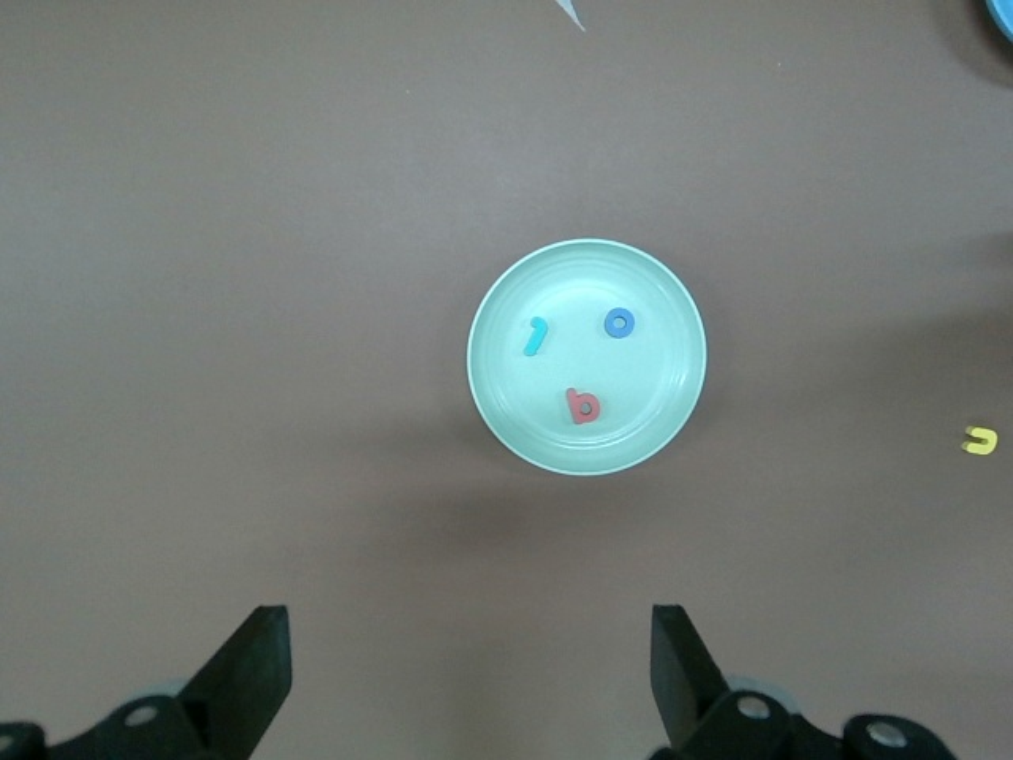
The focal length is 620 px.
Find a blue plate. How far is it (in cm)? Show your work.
Position in the image: (586, 341)
Endpoints: (467, 357), (705, 357)
Size in the image = 705 − 467 = 238 px
True size ≈ 19.6 cm
Distance from the camera = focal length × true size ÷ size in the image = 620 × 19.6 ÷ 238 = 51.1 cm
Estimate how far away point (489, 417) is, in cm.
51.5
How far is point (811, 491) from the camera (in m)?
0.551
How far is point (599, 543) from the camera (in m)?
0.560
